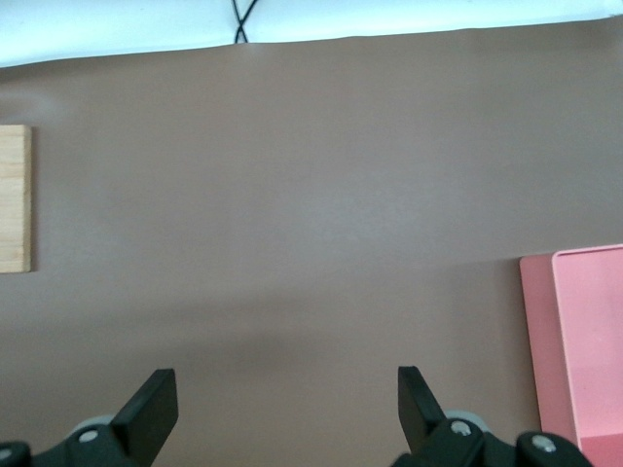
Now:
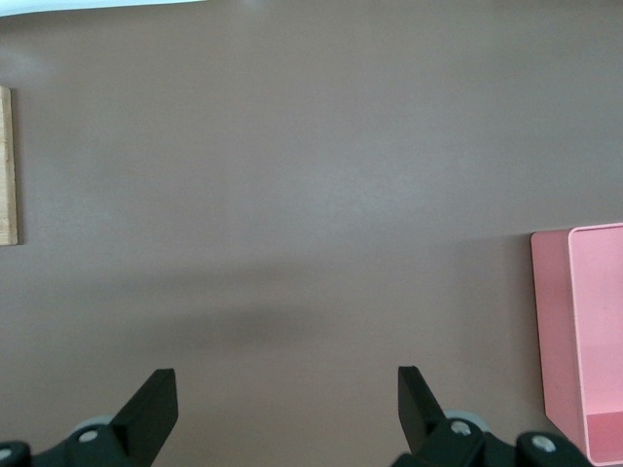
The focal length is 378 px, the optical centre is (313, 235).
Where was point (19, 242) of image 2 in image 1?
[32, 269]
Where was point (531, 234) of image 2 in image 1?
[519, 259]
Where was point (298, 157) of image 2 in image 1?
[297, 187]
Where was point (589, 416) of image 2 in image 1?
[583, 439]
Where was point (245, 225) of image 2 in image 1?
[247, 252]
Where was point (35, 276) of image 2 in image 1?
[45, 302]
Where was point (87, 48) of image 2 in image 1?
[102, 89]
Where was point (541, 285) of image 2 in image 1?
[531, 307]
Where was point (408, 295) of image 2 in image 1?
[403, 318]
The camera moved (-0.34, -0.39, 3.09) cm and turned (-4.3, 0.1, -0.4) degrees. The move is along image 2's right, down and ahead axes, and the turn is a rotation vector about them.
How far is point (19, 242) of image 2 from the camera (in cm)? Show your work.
Same point in image 1: (32, 269)
Lens distortion: small
With the camera's turn undone = (32, 269) rotated by (4.3, -0.1, 0.4) degrees = (32, 239)
Shift in x = 32 - 19 = 13 px
Pixels from centre = 32 - 313 = -281 px
Depth = (focal length · move right - pixels from centre · move ahead) / shift = (378 · (-0.34) - (-281) · 3.09) / 13 = (-128.52 - (-868.29)) / 13 = 739.77 / 13 = 56.9 cm
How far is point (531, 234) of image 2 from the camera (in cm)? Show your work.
Same point in image 1: (519, 259)
Lens distortion: small
With the camera's turn undone = (519, 259) rotated by (4.3, -0.1, 0.4) degrees = (518, 232)
Shift in x = 518 - 531 = -13 px
Pixels from centre = 518 - 313 = 205 px
Depth = (focal length · move right - pixels from centre · move ahead) / shift = (378 · (-0.34) - 205 · 3.09) / (-13) = (-128.52 - 633.45) / (-13) = -761.97 / (-13) = 58.6 cm
